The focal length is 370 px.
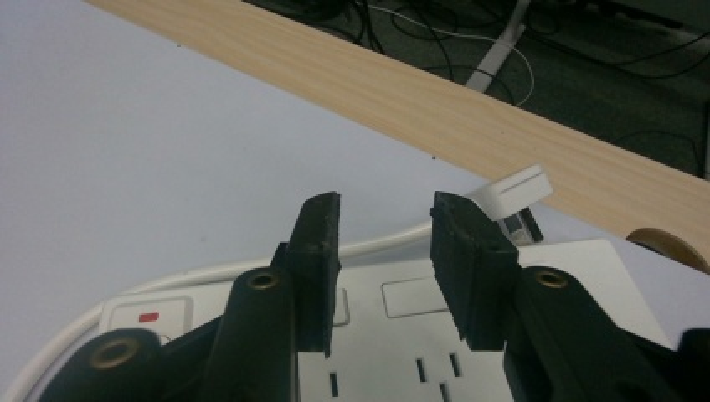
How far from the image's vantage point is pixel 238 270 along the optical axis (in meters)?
0.159

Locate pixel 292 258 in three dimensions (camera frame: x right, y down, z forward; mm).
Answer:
(-12, 12, 73)

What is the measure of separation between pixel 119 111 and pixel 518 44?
1537mm

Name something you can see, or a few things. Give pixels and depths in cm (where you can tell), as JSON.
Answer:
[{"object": "red switch", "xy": [148, 317], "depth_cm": 13.2}, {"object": "white plug", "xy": [514, 191], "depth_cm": 16.4}, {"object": "looped white cable", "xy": [208, 272]}]

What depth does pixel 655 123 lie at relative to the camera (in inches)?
47.79

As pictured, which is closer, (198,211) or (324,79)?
(198,211)

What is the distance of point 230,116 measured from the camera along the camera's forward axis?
0.749 ft

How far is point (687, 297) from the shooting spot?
0.575 feet

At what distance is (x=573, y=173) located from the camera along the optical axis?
24.6 cm

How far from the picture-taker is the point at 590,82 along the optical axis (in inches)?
51.57

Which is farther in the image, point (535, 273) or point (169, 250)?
point (169, 250)

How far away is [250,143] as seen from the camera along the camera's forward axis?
216mm

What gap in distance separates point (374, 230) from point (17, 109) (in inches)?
9.07

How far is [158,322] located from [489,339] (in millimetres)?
115

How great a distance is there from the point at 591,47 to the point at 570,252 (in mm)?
1653

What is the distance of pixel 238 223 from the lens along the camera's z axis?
7.33 inches

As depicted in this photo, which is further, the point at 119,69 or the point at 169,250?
the point at 119,69

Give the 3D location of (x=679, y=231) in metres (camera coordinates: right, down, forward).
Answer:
(0.201, 0.020, 0.224)
